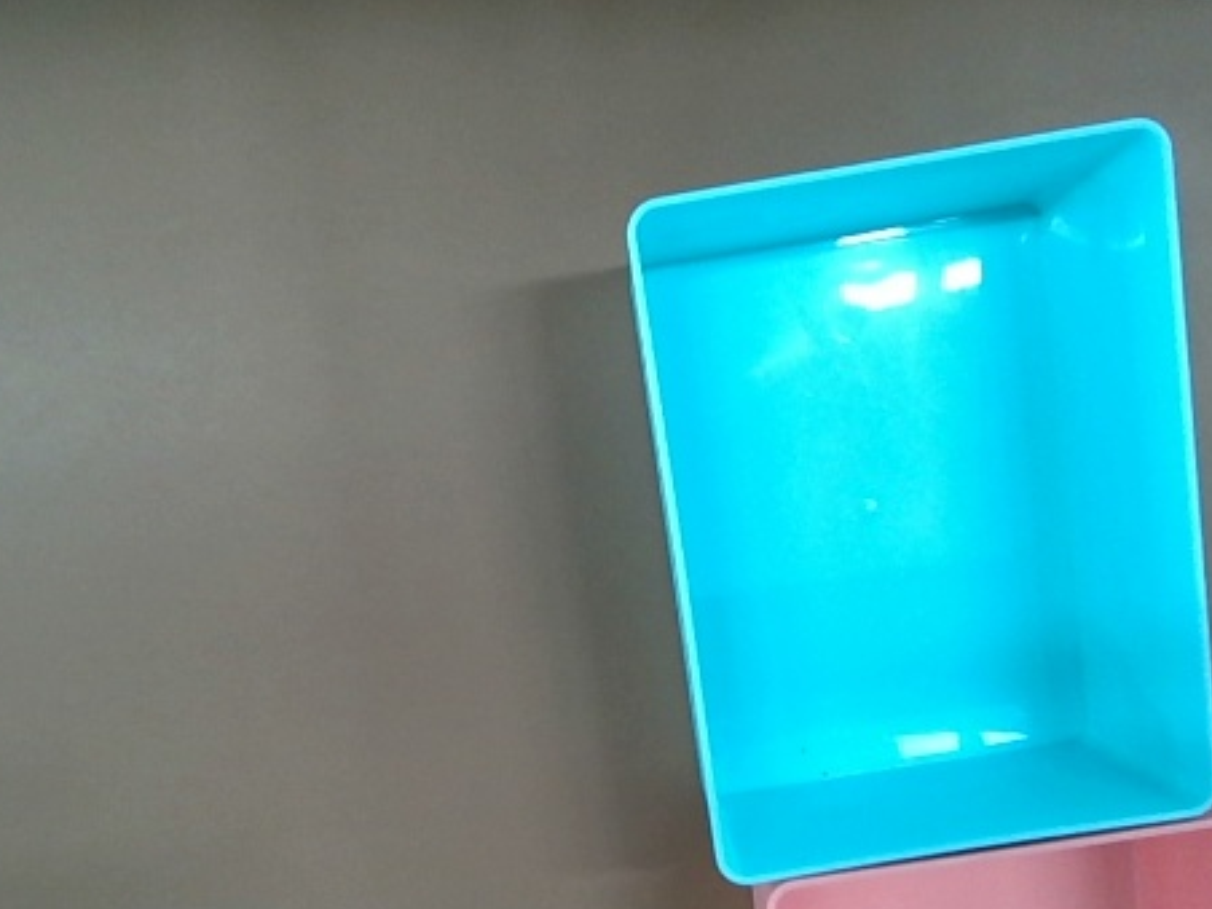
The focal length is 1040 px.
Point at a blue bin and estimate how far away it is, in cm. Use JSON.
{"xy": [913, 360], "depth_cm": 56.1}
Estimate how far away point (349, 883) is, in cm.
60.6
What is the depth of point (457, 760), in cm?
59.5
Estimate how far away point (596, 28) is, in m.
0.542
